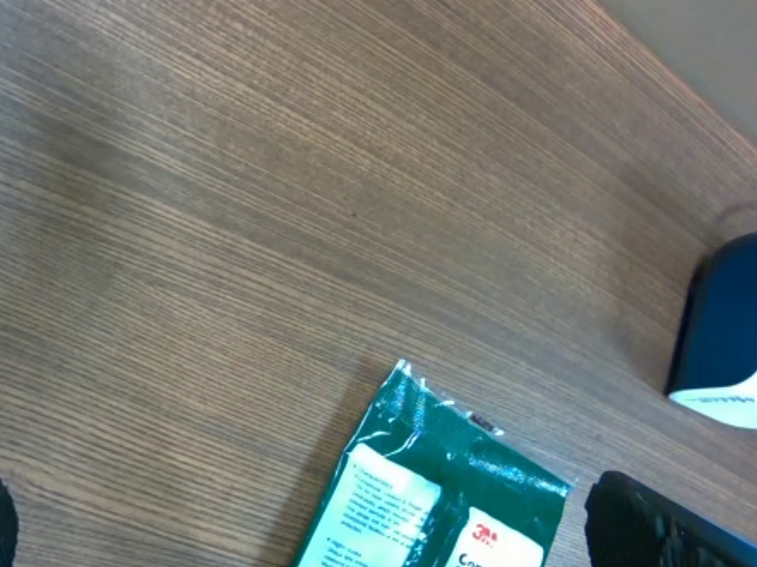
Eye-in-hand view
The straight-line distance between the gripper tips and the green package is 205 mm.
